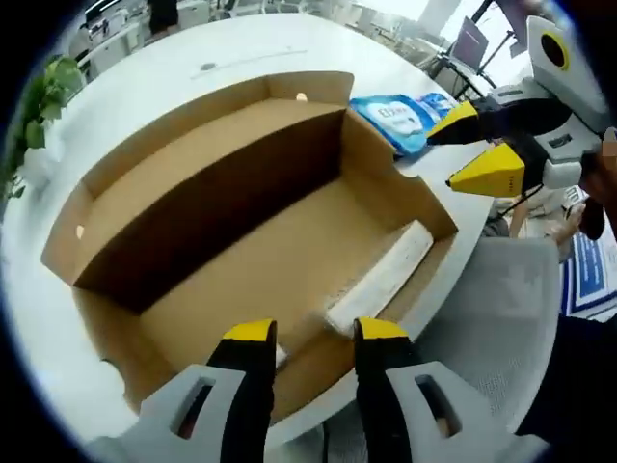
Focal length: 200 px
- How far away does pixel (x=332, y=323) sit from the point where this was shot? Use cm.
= 12.6
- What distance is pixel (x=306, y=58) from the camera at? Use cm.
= 34.9
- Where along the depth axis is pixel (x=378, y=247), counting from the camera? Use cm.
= 21.3
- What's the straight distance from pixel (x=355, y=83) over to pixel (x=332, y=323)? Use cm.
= 43.1
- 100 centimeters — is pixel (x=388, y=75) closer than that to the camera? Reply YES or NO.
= YES
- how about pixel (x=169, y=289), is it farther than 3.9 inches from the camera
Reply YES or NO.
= YES
